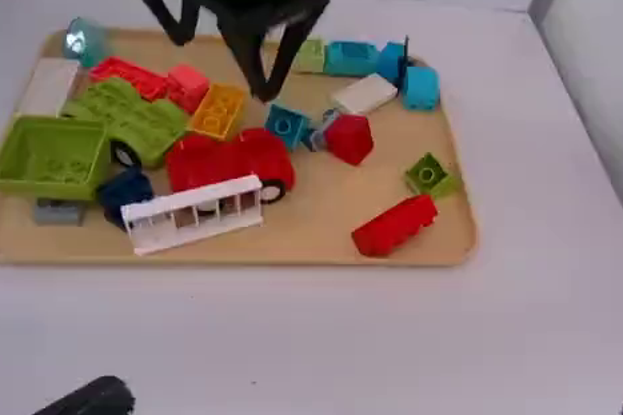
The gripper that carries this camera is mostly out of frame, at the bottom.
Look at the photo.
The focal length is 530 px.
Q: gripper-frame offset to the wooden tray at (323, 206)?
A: left 4.8 centimetres, down 11.4 centimetres, forward 32.6 centimetres
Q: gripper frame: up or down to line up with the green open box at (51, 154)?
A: down
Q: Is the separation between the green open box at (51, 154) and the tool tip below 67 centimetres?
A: yes
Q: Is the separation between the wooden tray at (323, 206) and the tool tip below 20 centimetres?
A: no
